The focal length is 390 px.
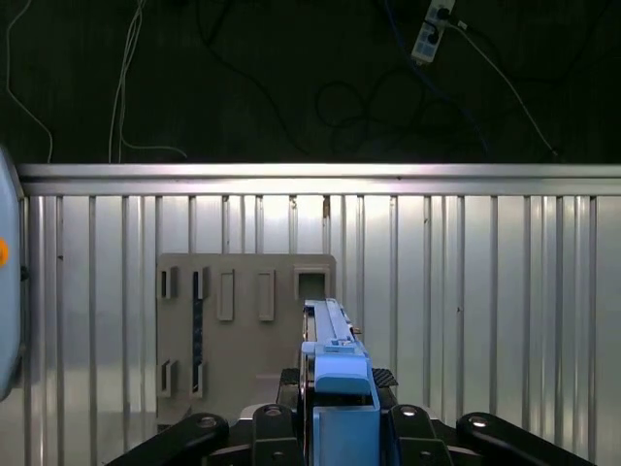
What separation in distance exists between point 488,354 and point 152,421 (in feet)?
1.35

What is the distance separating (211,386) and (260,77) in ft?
3.62

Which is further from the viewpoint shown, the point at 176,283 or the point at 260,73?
the point at 260,73

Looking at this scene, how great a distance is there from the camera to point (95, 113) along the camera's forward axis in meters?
1.30

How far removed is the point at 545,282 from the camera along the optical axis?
458mm

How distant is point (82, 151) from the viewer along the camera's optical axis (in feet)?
4.26

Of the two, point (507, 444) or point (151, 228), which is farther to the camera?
point (151, 228)

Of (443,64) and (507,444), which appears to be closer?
(507,444)

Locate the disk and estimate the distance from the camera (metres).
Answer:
(336, 363), 0.132 metres

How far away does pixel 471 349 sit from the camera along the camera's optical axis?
0.46 m

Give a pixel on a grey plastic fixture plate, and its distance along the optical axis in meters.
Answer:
[242, 330], 0.448 meters

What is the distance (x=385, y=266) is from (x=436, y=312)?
8.2 centimetres

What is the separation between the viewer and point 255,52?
4.225 feet

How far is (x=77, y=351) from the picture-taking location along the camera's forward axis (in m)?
0.46

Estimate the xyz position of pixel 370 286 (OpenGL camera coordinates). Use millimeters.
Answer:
(73, -57, -458)

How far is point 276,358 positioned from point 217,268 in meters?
0.12

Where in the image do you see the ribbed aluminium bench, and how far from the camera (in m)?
(485, 291), 0.459 m

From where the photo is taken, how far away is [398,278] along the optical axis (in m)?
0.46

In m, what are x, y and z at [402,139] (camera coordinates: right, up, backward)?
(0.313, 0.333, -1.288)

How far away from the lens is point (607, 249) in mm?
458
